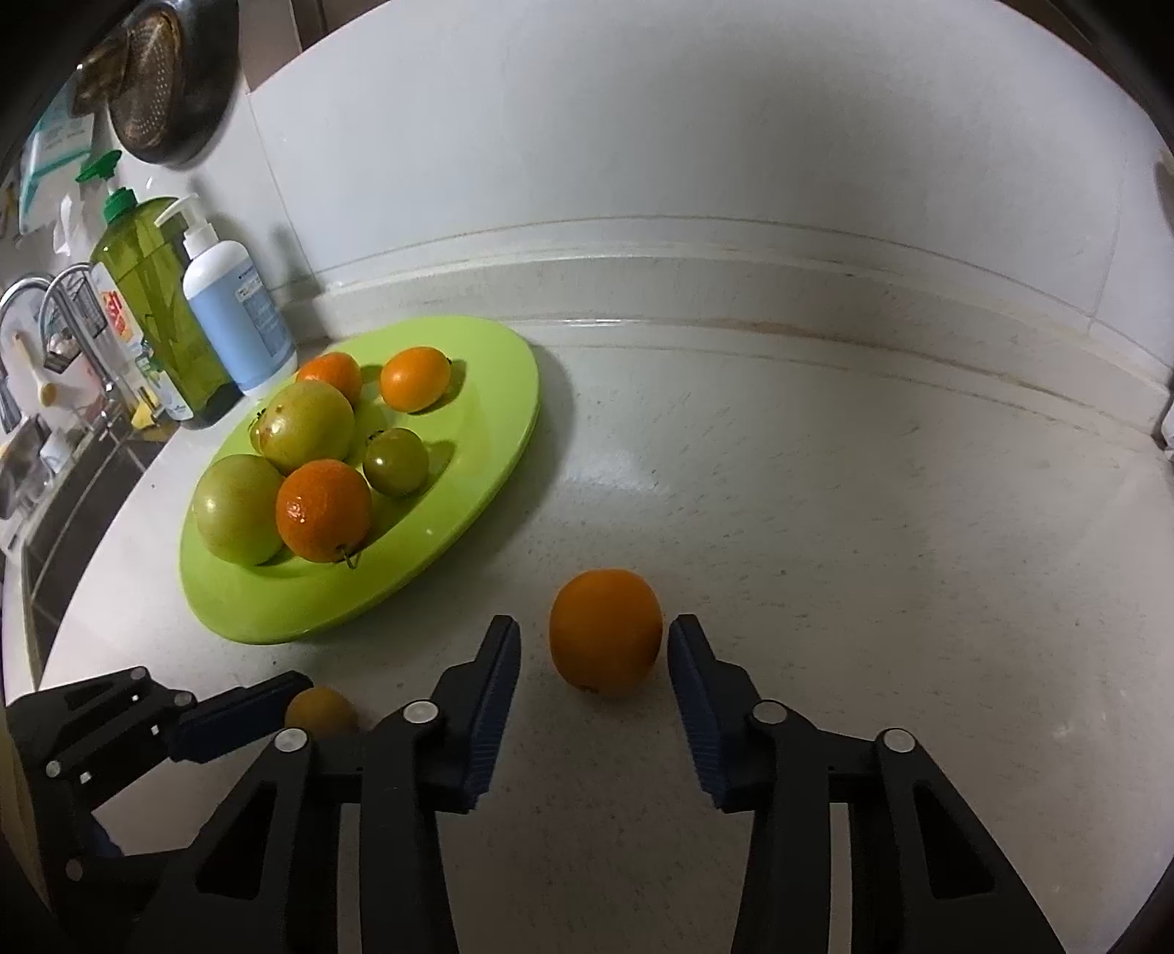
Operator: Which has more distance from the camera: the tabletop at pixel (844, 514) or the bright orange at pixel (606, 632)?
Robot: The more distant is the tabletop.
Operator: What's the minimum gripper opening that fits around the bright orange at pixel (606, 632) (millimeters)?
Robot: About 30 mm, judging by the image.
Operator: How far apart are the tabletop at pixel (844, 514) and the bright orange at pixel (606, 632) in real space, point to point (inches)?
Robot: Straight line: 4.1 in.
